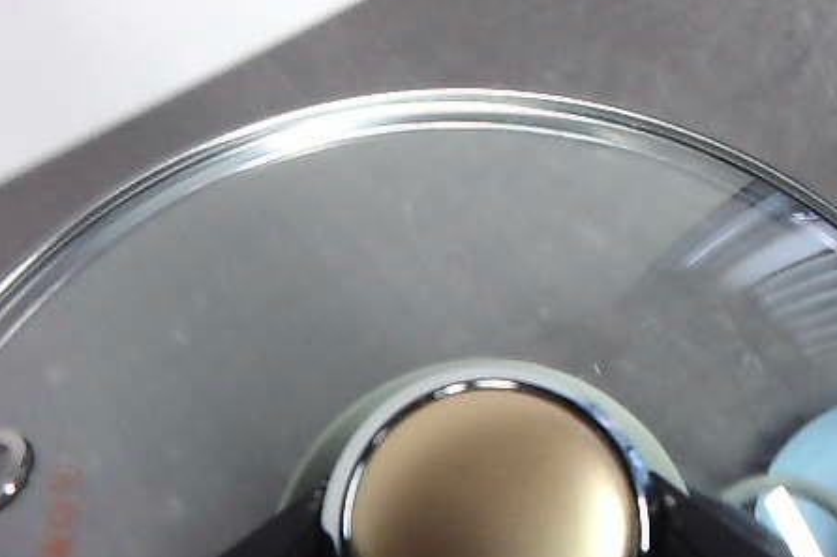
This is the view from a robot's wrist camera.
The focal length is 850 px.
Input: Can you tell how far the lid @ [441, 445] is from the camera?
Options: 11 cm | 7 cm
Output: 11 cm
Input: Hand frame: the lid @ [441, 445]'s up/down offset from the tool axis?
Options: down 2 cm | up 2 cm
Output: up 2 cm
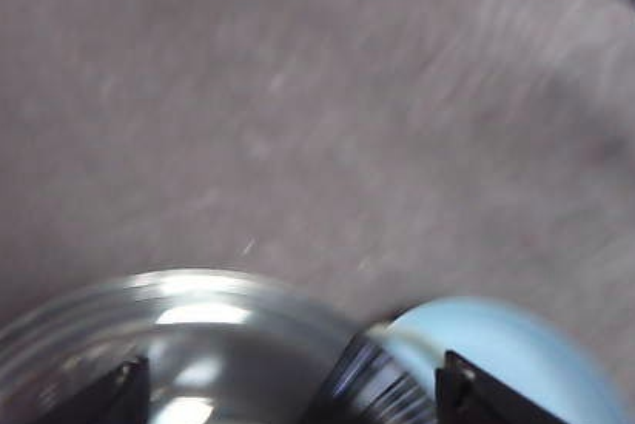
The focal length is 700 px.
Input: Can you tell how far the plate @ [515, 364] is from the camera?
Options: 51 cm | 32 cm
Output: 51 cm
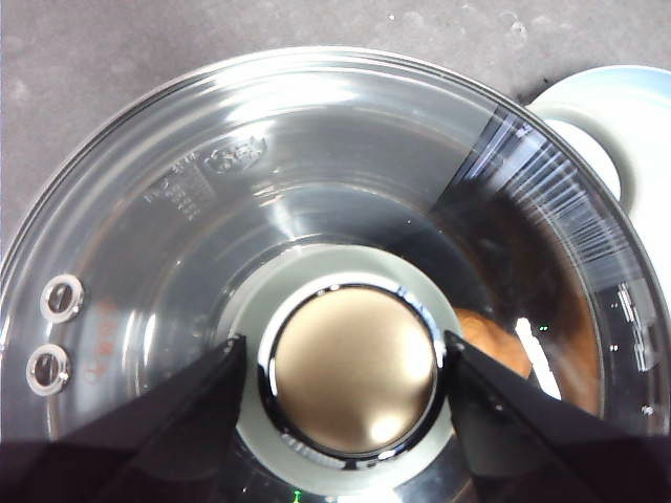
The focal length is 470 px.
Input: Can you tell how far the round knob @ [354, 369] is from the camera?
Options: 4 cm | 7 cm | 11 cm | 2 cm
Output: 11 cm
